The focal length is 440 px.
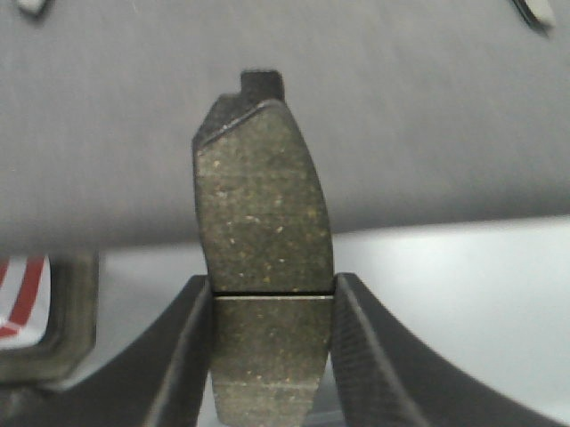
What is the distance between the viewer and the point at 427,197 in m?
0.463

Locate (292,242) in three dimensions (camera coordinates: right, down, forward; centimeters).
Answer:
(0.5, 1.3, 11.3)

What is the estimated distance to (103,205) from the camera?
0.419m

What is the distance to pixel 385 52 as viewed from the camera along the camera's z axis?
512mm

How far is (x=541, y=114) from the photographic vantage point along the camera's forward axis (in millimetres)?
507

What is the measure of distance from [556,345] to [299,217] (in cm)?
138.9

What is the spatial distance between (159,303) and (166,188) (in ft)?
2.564

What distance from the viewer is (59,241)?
418mm

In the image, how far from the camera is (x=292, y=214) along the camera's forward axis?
11.1cm

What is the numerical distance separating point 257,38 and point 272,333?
1.430ft

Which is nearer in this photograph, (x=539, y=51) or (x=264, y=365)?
(x=264, y=365)

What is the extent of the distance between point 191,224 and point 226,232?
12.91 inches

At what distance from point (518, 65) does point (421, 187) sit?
8.28 inches

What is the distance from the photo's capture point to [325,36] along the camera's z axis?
0.511 m

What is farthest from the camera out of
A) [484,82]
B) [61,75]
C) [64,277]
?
[64,277]

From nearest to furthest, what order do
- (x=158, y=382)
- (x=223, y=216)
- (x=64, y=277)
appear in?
(x=158, y=382) < (x=223, y=216) < (x=64, y=277)

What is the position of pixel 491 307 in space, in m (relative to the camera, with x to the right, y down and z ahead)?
(0.598, 0.318, 1.226)

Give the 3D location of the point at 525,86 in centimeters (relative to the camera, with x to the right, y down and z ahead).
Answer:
(29.2, -12.3, 51.8)

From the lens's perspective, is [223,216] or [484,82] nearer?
[223,216]

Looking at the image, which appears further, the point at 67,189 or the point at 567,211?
the point at 567,211

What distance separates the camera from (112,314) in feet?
3.652

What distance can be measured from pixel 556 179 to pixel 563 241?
3.394ft

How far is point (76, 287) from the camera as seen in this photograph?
108.7cm
